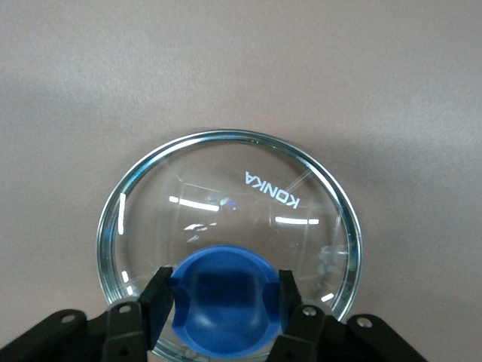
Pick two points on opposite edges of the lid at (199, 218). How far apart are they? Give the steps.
Actual size ~ 16.8 cm
Edge pixels: (103, 211), (359, 230)
Size in pixels = sqrt((359 - 103)**2 + (230 - 211)**2) = 257 px
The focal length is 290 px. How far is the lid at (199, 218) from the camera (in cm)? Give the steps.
Depth = focal length * actual size / size in pixels = 290 * 16.8 / 257 = 19.0 cm
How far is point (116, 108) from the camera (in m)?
0.19
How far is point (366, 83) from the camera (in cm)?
18.5
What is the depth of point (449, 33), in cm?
17.9
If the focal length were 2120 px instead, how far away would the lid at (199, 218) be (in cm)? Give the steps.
Depth = focal length * actual size / size in pixels = 2120 * 16.8 / 257 = 138.6 cm
